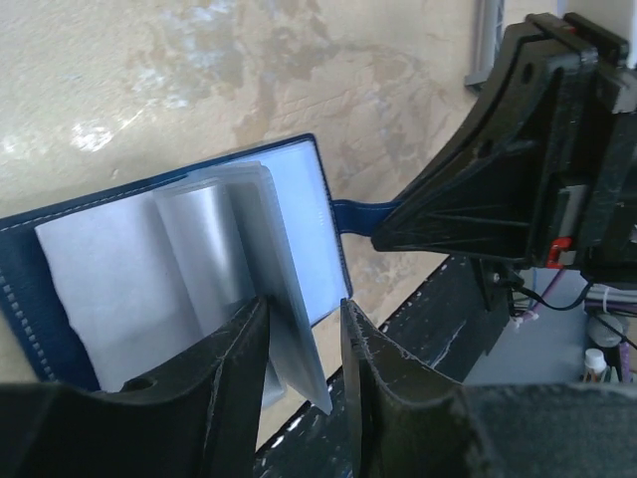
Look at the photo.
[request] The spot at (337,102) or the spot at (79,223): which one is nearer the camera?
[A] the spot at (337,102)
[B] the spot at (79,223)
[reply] B
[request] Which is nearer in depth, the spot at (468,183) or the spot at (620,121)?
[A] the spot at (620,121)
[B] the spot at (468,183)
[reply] A
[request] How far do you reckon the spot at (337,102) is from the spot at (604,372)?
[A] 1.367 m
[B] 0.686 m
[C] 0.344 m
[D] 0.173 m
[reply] B
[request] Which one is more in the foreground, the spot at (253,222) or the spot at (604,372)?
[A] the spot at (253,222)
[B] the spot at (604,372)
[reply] A
